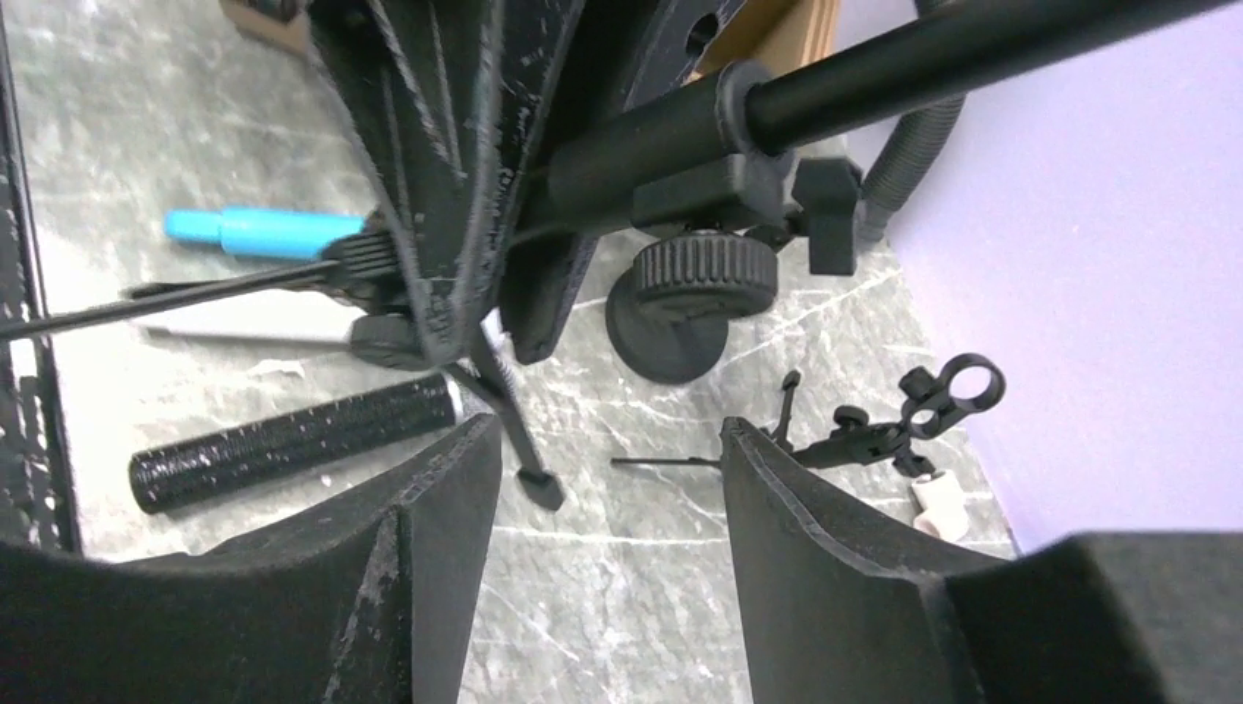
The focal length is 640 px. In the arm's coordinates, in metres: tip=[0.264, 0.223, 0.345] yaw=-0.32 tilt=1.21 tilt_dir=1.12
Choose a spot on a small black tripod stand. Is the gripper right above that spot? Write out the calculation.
Small black tripod stand: pixel (861, 443)
Where the gripper would land: (527, 478)
Gap right in the image ≈ 0.208 m
Gap up in the image ≈ 0.037 m
Image right, in the arm's axes = (cos(yaw), sin(yaw)) = (cos(-0.32), sin(-0.32)) = (0.949, -0.315)
Image up, in the arm's axes = (-sin(yaw), cos(yaw)) = (0.315, 0.949)
Move = gap right × image right + gap up × image up = 0.208 × (0.949, -0.315) + 0.037 × (0.315, 0.949) = (0.209, -0.030) m
Goal = tip + move = (0.264, 0.223) + (0.209, -0.030) = (0.473, 0.193) m
Length of the move = √(0.209² + (-0.030)²) = 0.211 m
Lined up (within 0.02 m)? 0.211 ≥ 0.02, so no
